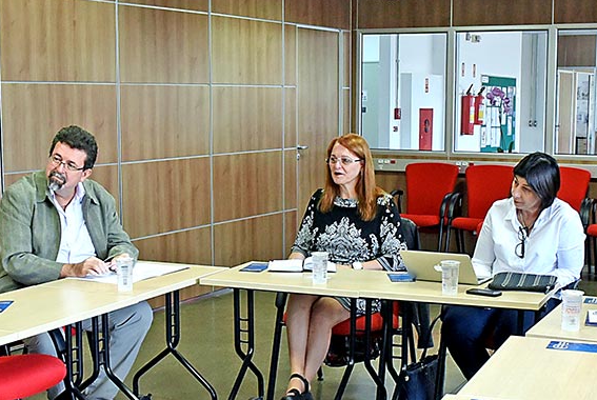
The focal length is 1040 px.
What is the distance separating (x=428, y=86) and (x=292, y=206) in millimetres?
2348

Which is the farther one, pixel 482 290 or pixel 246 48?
pixel 246 48

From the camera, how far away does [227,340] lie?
6824 mm

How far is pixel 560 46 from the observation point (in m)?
10.1

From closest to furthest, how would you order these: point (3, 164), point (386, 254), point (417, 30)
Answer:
1. point (386, 254)
2. point (3, 164)
3. point (417, 30)

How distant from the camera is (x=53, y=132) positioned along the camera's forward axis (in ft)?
22.1

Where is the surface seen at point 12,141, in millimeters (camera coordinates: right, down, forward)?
(-1788, -365, 6444)

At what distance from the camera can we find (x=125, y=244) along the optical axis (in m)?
5.13

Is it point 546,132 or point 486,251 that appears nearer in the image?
point 486,251

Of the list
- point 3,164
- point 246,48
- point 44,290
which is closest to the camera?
point 44,290

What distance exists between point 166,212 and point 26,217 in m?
3.13

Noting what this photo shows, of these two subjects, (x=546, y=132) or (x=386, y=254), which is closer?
(x=386, y=254)

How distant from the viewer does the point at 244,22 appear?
8743 millimetres

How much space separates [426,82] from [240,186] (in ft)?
10.3

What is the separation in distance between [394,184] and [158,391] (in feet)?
18.0

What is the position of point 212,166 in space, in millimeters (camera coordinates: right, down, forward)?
(-704, -270, 8461)

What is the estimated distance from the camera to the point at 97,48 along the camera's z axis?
712 cm

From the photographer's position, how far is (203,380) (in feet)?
15.9

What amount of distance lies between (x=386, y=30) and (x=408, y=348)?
5.82 meters

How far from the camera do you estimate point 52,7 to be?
670 cm

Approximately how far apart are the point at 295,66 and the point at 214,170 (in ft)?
5.28

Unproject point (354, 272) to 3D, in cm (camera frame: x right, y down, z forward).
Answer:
(27, 34, 494)

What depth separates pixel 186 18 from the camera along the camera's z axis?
801cm
